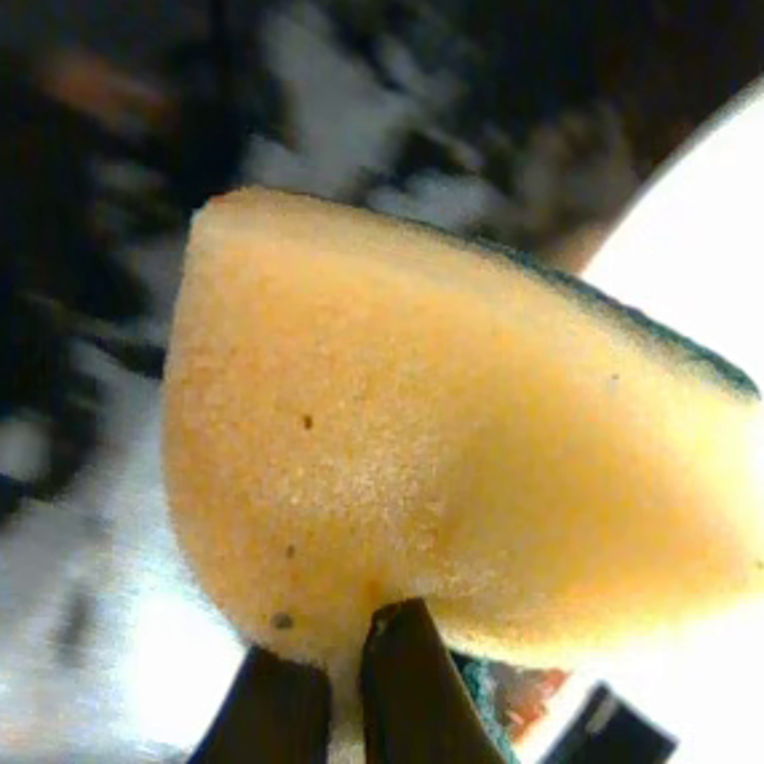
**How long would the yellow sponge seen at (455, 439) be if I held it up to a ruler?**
End to end, the yellow sponge seen at (455, 439) spans about 0.053 metres.

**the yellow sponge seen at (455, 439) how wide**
To fit around the yellow sponge seen at (455, 439), the fingers should spread 0.036 metres.

